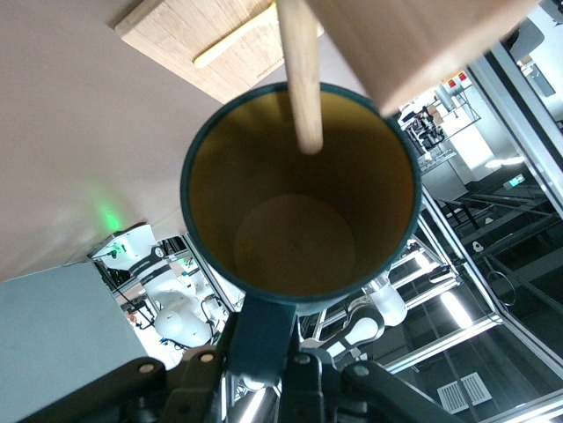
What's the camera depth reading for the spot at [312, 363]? 116 mm
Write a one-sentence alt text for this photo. A robot gripper holds a mug close to a wooden peg, with white robot arms and metal framing in the background.
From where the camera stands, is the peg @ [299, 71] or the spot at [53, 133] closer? the peg @ [299, 71]
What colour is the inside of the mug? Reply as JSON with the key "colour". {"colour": "yellow-brown"}
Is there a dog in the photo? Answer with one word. No
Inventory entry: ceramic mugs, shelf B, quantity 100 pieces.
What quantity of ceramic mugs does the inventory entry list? The entry lists 100 pieces.
